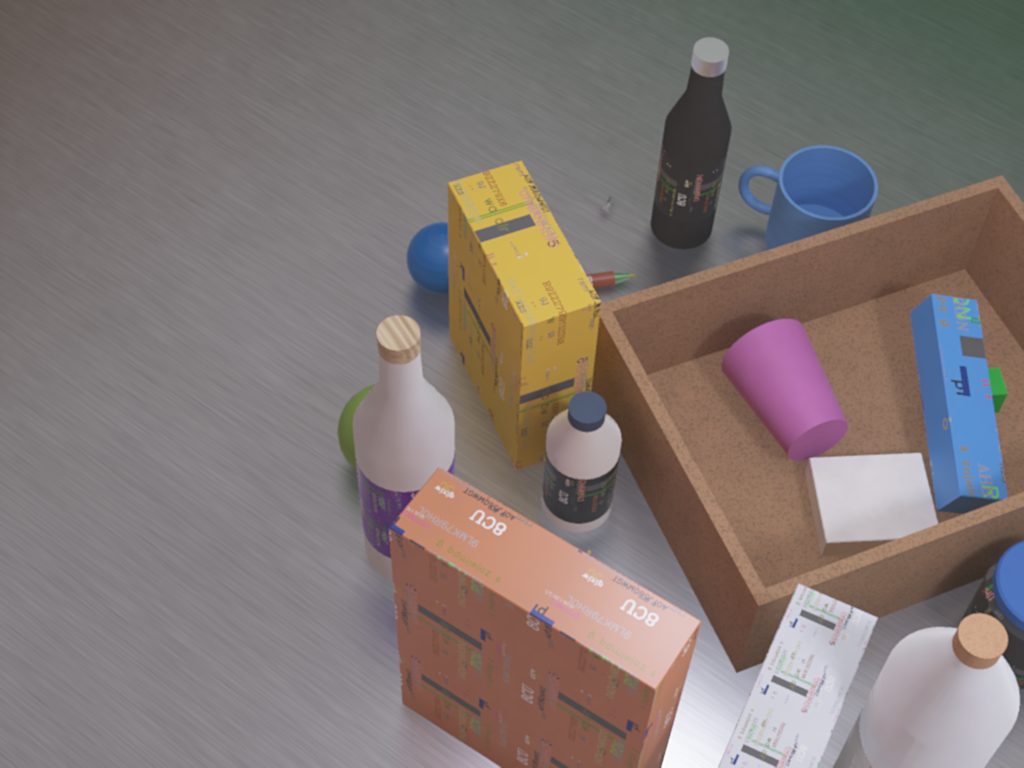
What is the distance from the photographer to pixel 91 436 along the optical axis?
1.426 meters

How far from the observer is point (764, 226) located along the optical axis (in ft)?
5.180

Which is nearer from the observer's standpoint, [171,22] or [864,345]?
[864,345]

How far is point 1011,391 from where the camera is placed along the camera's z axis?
1473mm

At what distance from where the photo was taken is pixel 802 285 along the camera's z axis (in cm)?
145.6

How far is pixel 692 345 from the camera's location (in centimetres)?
146.3

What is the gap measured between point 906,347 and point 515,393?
1.305ft

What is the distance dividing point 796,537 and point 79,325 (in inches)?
26.41

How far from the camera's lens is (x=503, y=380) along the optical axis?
1.355 meters

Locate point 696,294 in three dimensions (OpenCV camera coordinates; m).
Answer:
(0.158, -0.077, 1.398)

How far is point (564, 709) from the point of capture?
1105 mm

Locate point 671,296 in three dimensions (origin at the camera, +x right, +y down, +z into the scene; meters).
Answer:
(0.135, -0.074, 1.384)

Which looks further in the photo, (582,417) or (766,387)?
(766,387)

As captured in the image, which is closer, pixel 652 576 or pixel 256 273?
pixel 652 576

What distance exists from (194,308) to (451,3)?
18.49 inches

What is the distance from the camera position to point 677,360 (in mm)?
1474

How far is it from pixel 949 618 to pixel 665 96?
24.45 inches
